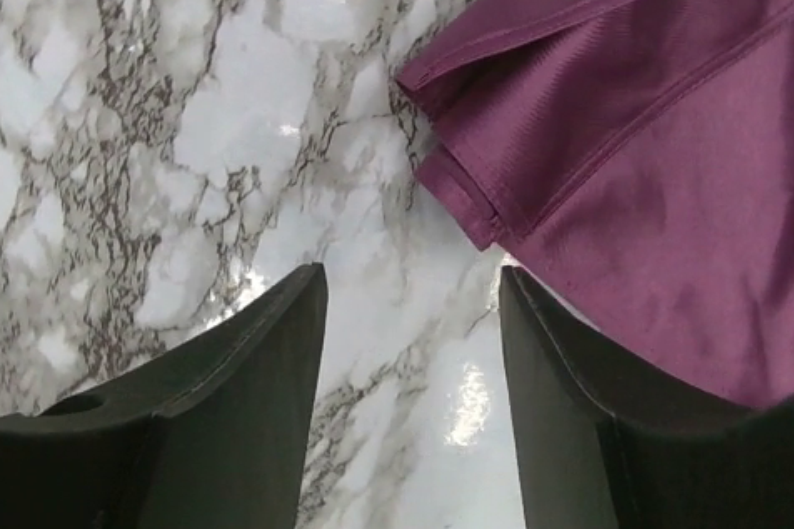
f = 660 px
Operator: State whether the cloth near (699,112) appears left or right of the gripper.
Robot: right
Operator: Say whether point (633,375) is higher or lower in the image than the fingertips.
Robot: lower
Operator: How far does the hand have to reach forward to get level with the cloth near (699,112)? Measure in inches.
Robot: roughly 4.2 inches
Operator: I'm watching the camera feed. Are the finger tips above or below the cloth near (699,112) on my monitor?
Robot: below
